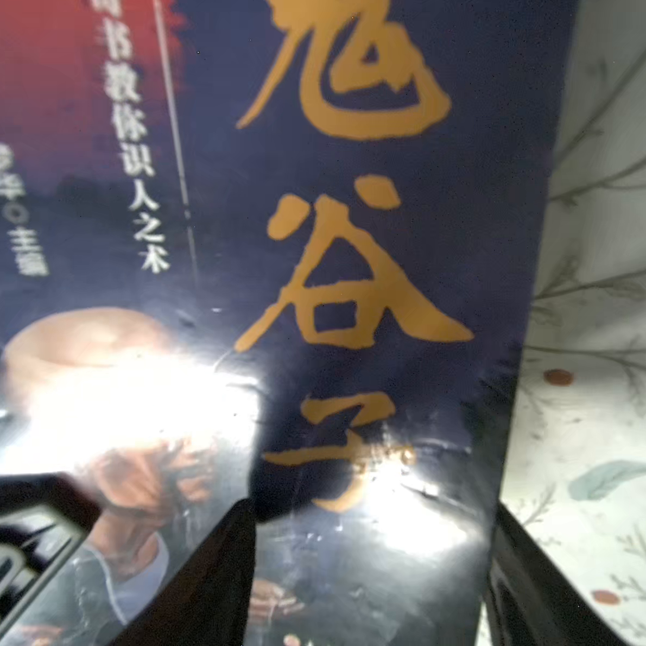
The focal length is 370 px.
claw alignment to the cover located at (317, 277): 0.011 metres left; 0.062 metres up.
